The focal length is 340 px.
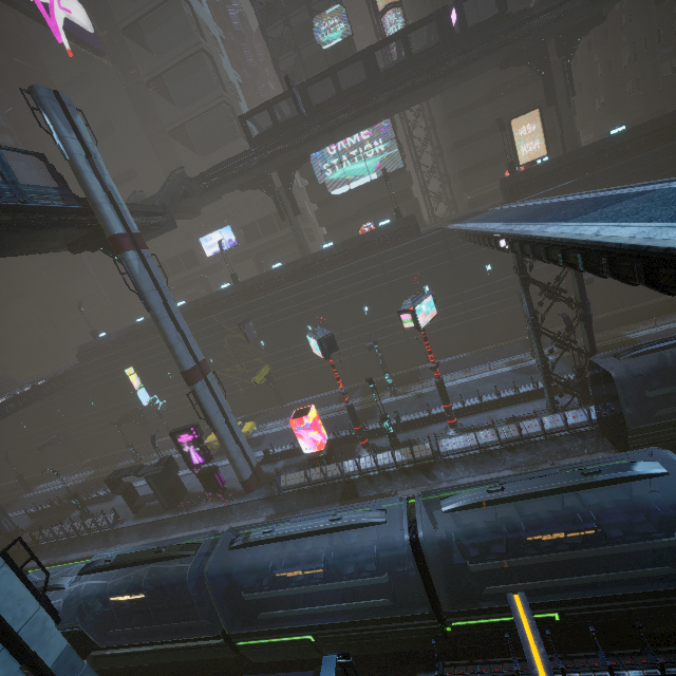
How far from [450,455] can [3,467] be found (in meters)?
62.0

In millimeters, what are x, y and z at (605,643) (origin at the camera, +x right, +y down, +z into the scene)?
(8782, 10029, 11086)

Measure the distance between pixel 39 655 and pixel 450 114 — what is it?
49.0 metres

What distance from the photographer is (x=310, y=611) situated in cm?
1222

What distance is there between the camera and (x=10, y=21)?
163 ft

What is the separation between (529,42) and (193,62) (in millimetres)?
38326

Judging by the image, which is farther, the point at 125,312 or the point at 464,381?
the point at 125,312

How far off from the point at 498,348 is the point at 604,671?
24779 mm

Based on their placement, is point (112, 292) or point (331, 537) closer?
point (331, 537)

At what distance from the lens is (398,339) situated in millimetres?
33656

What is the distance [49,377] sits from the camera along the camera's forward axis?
126 feet

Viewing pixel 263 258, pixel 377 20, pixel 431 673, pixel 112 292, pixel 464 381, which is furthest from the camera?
pixel 112 292

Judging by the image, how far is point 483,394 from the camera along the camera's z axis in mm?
25422

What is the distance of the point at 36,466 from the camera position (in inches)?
1863

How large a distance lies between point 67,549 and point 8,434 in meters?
29.3

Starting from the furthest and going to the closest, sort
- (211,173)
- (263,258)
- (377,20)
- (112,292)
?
(112,292) → (263,258) → (377,20) → (211,173)

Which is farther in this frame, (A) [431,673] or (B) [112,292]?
(B) [112,292]

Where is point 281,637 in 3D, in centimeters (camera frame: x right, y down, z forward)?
(-210, 1113, 1256)

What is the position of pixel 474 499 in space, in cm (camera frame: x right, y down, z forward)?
(437, 515, 1080)

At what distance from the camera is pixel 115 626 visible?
15039 mm

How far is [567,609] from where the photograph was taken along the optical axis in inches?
401

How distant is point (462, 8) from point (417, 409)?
30.5 m

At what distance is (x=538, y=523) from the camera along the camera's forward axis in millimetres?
11398
